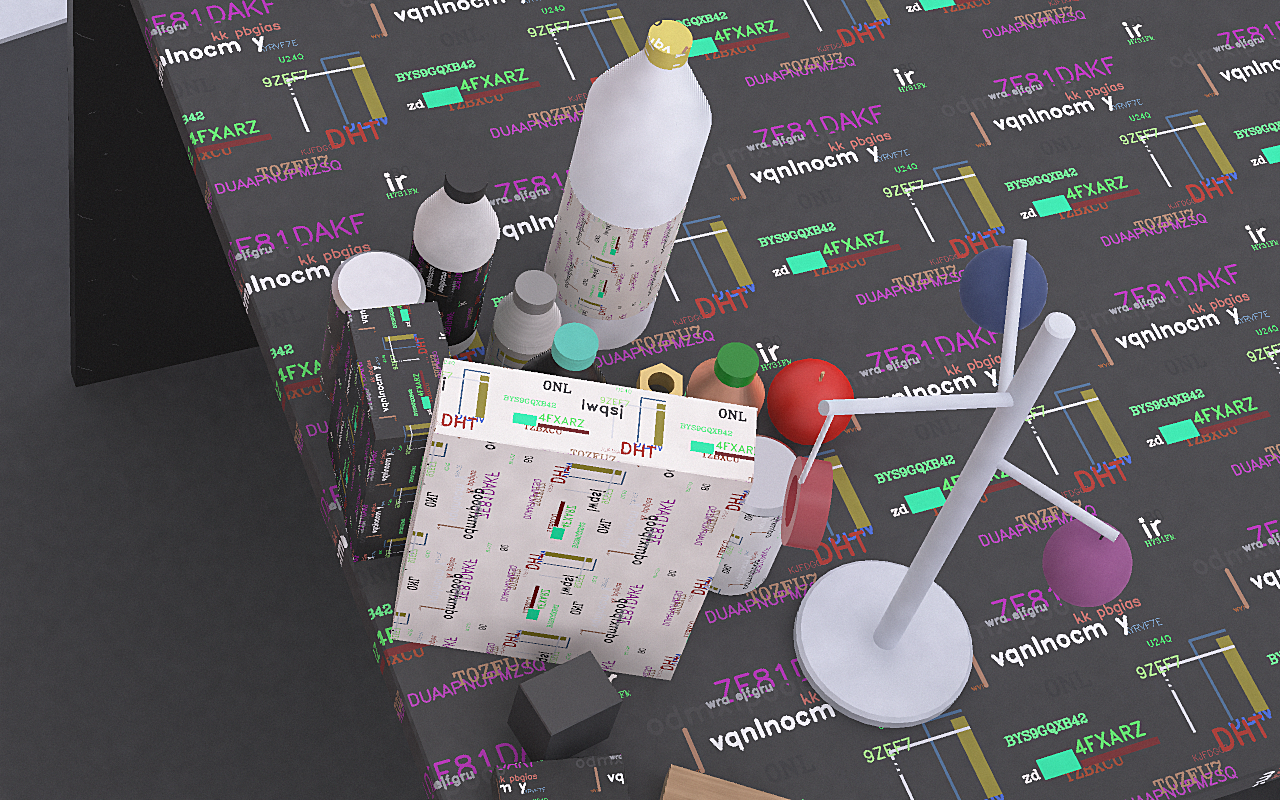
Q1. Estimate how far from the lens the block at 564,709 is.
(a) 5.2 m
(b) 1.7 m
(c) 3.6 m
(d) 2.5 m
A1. (b)

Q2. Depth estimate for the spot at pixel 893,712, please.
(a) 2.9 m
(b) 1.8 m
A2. (b)

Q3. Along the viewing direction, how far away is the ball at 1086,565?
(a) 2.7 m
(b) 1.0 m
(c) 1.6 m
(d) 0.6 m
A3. (c)

